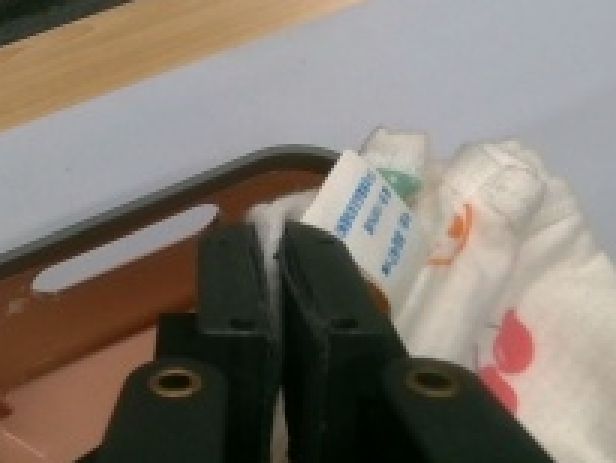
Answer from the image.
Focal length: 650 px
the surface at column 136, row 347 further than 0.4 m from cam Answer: no
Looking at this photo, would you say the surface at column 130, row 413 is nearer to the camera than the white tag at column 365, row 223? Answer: yes
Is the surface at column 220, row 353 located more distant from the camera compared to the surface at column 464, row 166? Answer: no
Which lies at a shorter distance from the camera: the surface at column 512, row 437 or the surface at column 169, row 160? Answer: the surface at column 512, row 437
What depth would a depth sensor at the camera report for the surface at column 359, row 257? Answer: 0.130 m
